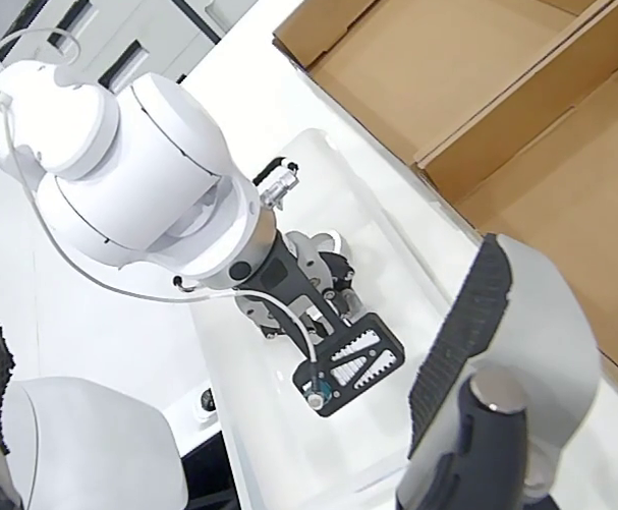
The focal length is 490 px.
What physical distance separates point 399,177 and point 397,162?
0.062ft

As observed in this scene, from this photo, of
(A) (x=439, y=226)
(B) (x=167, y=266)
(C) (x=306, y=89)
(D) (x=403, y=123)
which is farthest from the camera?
(C) (x=306, y=89)

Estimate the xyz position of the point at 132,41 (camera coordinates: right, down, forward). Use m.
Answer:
(-0.387, -0.456, 0.990)

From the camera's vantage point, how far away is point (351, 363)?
0.304 metres

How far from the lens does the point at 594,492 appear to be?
1.076 feet

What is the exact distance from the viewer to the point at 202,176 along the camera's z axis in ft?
0.863

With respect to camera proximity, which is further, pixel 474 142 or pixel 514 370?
pixel 474 142

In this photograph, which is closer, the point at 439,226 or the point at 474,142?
the point at 474,142

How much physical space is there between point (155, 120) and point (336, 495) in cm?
33.5

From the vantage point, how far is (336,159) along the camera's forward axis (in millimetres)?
555

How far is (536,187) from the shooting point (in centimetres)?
43.1

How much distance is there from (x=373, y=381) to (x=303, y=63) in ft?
1.562

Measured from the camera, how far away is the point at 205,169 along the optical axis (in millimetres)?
263

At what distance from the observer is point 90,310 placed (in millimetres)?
2162

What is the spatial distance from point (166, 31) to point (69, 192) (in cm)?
90.6

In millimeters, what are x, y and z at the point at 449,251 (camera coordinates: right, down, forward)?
(117, -2, 449)

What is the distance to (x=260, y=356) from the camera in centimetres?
51.1

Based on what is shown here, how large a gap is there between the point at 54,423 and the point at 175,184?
1.085 feet

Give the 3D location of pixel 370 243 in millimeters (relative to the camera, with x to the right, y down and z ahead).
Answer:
(52, -10, 496)

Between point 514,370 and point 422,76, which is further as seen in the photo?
point 422,76

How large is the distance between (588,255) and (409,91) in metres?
0.260

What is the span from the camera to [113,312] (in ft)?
6.702

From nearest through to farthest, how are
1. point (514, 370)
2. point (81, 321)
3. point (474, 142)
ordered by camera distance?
point (514, 370) → point (474, 142) → point (81, 321)
